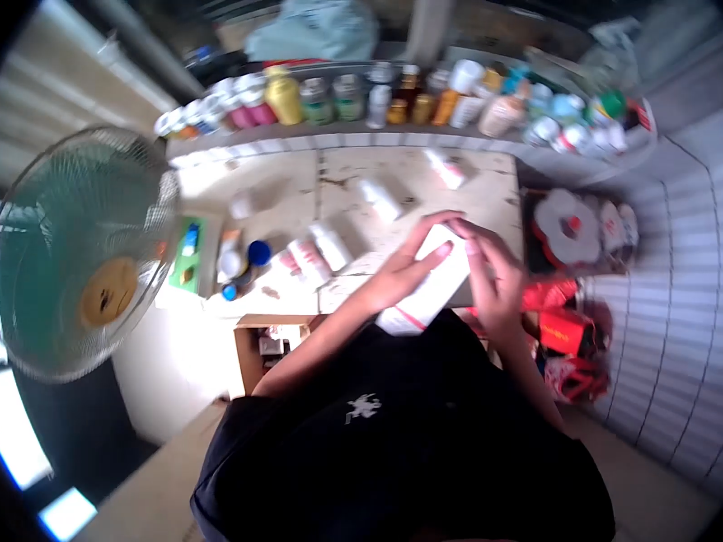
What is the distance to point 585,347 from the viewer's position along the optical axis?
86.8 centimetres

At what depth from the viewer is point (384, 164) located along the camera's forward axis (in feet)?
2.066

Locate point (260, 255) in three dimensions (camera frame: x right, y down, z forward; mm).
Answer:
(-224, -32, 588)

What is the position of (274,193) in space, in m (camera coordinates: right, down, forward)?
(-0.206, -0.182, 0.617)

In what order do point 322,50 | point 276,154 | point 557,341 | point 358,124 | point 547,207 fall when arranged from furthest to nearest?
point 557,341
point 547,207
point 276,154
point 358,124
point 322,50

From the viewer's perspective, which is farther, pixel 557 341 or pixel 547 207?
pixel 557 341

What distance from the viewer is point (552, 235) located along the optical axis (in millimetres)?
677

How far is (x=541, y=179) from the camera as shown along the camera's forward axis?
30.23 inches

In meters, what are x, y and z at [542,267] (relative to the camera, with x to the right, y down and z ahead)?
(0.573, -0.006, 0.747)

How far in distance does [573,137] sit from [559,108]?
0.106m

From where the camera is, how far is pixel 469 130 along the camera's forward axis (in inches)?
21.49

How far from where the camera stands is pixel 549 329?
106.5 cm

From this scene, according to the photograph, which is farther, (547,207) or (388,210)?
(547,207)

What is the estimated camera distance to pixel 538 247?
712mm

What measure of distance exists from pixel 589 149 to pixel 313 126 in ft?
2.326

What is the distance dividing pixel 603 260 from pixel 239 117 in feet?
3.849

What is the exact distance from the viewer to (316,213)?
2.049 ft

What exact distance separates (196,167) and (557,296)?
161.7cm

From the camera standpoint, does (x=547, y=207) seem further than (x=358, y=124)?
Yes

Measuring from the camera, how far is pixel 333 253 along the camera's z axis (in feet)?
1.888

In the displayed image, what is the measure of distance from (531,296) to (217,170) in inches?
52.24

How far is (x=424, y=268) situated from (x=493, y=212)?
390 millimetres

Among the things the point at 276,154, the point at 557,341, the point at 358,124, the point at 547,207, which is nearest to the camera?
the point at 358,124
